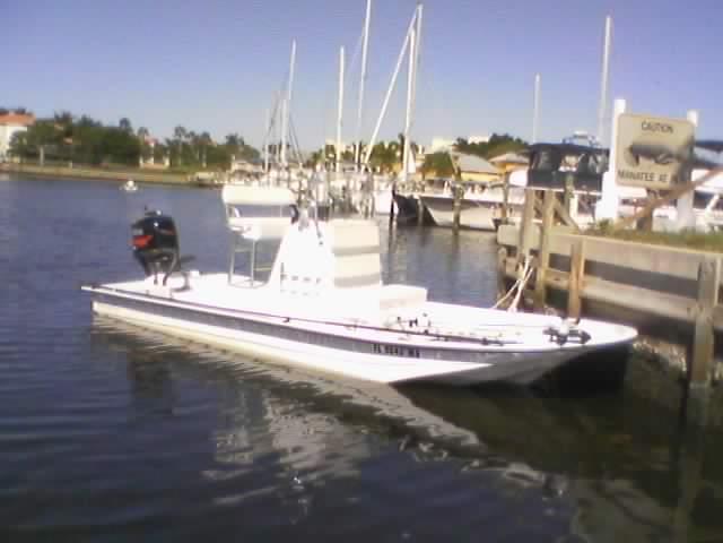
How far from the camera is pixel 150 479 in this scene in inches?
356

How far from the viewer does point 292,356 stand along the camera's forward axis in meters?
13.7

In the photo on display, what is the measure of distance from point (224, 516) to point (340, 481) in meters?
1.54

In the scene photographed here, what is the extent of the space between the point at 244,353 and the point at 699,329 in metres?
7.26

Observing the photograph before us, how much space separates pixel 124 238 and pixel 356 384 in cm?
2345

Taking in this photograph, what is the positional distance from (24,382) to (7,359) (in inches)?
57.2

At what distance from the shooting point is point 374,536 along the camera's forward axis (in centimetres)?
800

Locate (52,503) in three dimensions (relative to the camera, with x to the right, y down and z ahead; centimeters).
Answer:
(-306, 230, 832)

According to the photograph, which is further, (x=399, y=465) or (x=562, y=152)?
(x=562, y=152)

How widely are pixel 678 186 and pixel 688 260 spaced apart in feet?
16.6

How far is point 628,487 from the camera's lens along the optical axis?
31.2 ft

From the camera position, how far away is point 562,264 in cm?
1587

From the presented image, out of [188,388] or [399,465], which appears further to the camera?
[188,388]

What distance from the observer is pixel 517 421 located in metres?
11.6

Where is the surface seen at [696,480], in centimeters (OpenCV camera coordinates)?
(392, 244, 984)

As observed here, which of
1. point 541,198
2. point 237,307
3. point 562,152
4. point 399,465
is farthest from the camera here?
point 562,152

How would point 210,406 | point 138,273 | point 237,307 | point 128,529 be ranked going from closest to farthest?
point 128,529, point 210,406, point 237,307, point 138,273

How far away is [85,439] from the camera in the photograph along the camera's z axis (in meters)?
10.2

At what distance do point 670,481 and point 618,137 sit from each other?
8216 millimetres

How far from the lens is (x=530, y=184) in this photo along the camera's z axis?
4394cm

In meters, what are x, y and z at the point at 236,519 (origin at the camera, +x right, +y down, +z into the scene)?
(-1.21, 2.41, 8.18)

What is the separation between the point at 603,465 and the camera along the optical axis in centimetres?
1020

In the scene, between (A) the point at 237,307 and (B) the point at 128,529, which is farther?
(A) the point at 237,307
